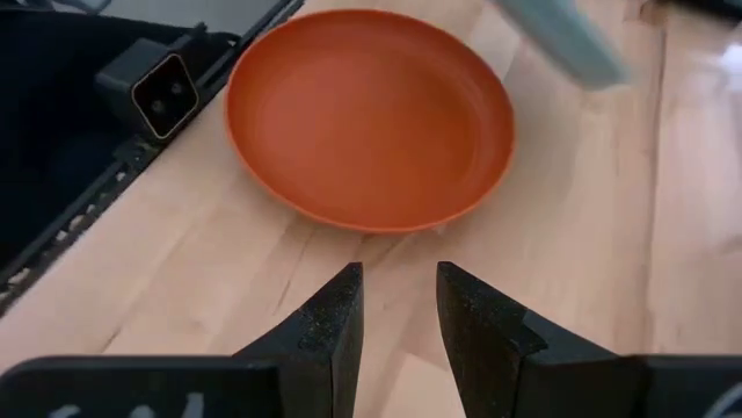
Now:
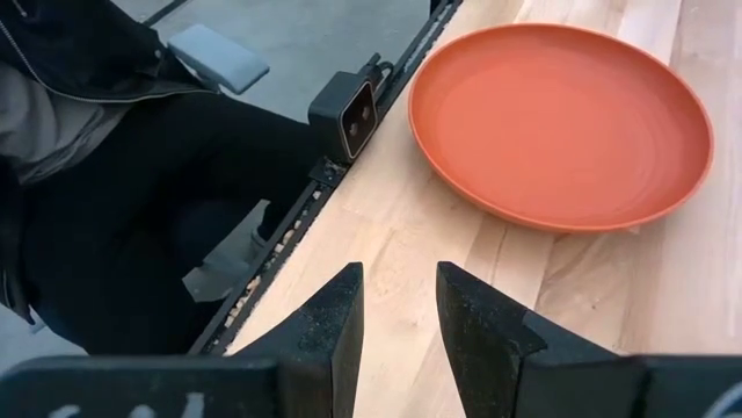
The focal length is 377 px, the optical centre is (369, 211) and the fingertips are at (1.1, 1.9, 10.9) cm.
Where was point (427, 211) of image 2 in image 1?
[237, 204]
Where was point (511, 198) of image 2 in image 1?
[322, 200]
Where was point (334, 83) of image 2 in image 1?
[134, 51]
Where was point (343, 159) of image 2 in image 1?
[153, 138]
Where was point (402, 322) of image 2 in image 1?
[189, 321]
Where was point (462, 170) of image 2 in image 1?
[278, 163]
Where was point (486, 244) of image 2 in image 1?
[292, 241]
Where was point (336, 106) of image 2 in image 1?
[131, 78]
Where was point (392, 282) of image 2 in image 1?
[186, 277]
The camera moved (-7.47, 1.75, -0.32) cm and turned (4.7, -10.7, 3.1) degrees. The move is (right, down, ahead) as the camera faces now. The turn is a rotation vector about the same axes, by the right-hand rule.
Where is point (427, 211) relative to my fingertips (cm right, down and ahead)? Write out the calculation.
Same point in image 1: (237, 204)
Lens distortion: small
Without the rotation = (237, 204) rotated by (-4.7, 10.7, -3.1) degrees = (312, 240)
Disparity in x = 312 - 427 = -115 px
Pixels from centre = 312 - 369 = -57 px
Depth = (focal length · move right - pixels from centre · move ahead) / disparity = (377 · (-7.47) - (-57) · (-0.32)) / (-115) = (-2816.19 - 18.24) / (-115) = -2834.43 / (-115) = 24.6 cm
Right of the camera = (x - centre x) · depth / focal length = (427 - 369) · 24.6 / 377 = 3.8 cm
Down from the camera = (y - centre y) · depth / focal length = (211 - 211) · 24.6 / 377 = 0.0 cm
From the fingertips = (right, down, depth) - fingertips = (3.8, 0.0, 24.6) - (1.1, 1.9, 10.9) = (2.7, -1.9, 13.7) cm
Between the fingers? no
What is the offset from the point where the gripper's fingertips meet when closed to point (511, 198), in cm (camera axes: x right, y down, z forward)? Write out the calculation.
Same point in image 1: (322, 200)
Lens distortion: small
Without the rotation = (322, 200) rotated by (-4.7, 10.7, -3.1) degrees = (393, 232)
Disparity in x = 393 - 511 = -118 px
Pixels from centre = 393 - 369 = 24 px
Depth = (focal length · move right - pixels from centre · move ahead) / disparity = (377 · (-7.47) - 24 · (-0.32)) / (-118) = (-2816.19 - (-7.68)) / (-118) = -2808.51 / (-118) = 23.8 cm
Right of the camera = (x - centre x) · depth / focal length = (511 - 369) · 23.8 / 377 = 9.0 cm
Down from the camera = (y - centre y) · depth / focal length = (198 - 211) · 23.8 / 377 = -0.8 cm
From the fingertips = (right, down, depth) - fingertips = (9.0, -0.8, 23.8) - (1.1, 1.9, 10.9) = (7.9, -2.7, 12.9) cm
Between the fingers? no
